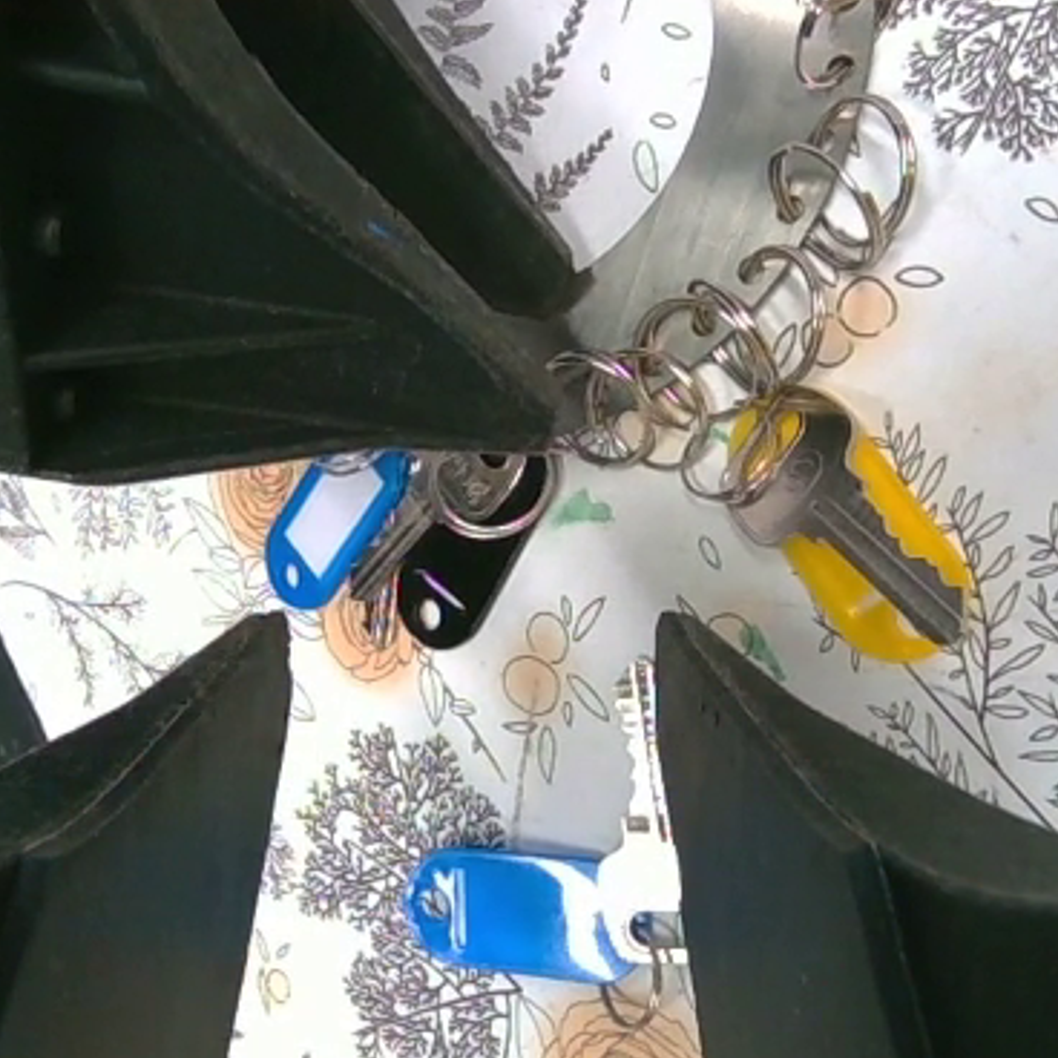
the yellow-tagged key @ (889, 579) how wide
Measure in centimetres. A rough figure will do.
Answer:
~2 centimetres.
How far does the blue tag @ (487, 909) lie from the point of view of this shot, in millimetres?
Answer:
~212 millimetres.
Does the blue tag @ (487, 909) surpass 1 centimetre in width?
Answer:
Yes.
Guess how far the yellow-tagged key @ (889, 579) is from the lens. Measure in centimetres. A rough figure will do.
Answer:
~17 centimetres.
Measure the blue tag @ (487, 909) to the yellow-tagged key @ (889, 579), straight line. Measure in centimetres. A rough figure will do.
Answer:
~10 centimetres.
